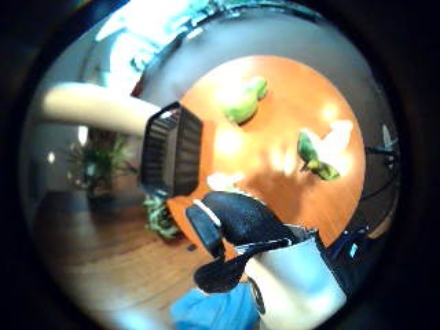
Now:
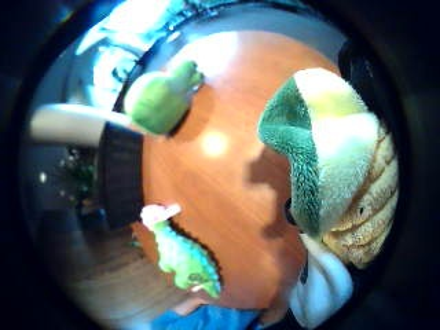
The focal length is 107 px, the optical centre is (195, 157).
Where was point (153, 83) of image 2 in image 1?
[247, 91]
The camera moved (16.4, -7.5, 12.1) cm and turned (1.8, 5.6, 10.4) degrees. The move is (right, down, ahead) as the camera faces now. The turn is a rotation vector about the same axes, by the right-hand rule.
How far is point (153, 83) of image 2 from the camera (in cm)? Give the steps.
Match in image 1: (247, 91)
Lens distortion: too large to triangulate
Depth: about 15.7 cm
